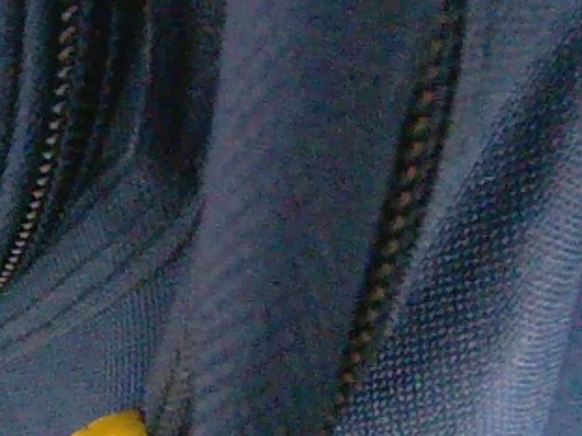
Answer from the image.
Query: How far is the spot at <77, 95> from where the picture was taken, in inches?
Result: 3.5
Query: How far is the spot at <226, 306> from where the picture was taken, in inches?
Result: 2.4
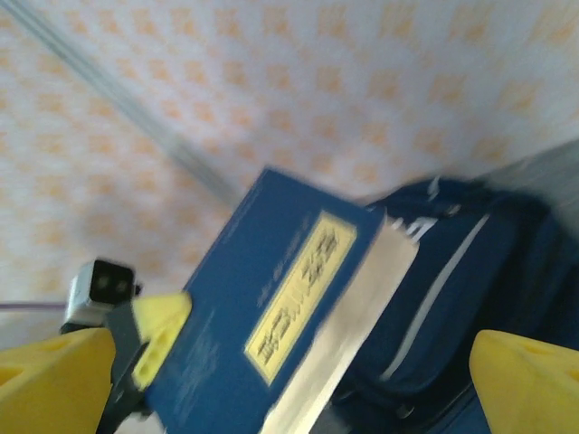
Query: How far is the spot at <59, 172> from where the picture was taken, in inches?
Result: 27.9
Query: How far is the spot at <23, 352> from where the picture was taken, in inches?
Result: 3.0
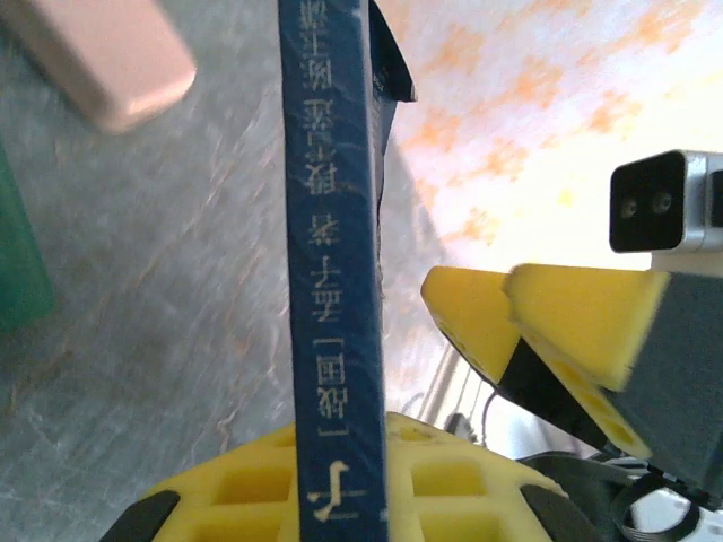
Query: How far is the spot at <167, 117> from where the picture was taken, in inches?
Result: 10.5
Query: How far is the spot at <244, 86> from where the picture was taken, in inches?
Result: 13.1
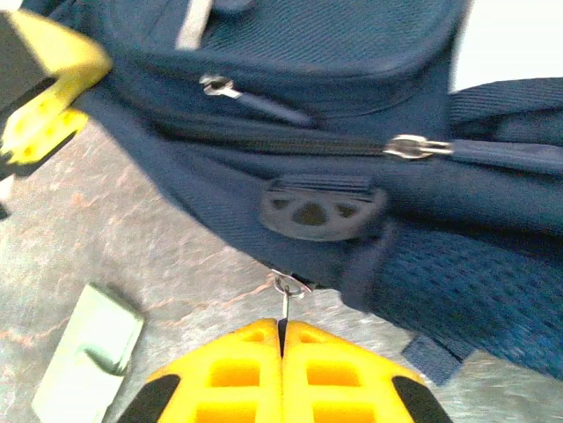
Query: How far is the spot at <118, 283> from where the picture was taken, in inches?
Result: 11.7
Query: How far is the spot at <144, 366> from where the picture was taken, in inches?
Result: 9.9
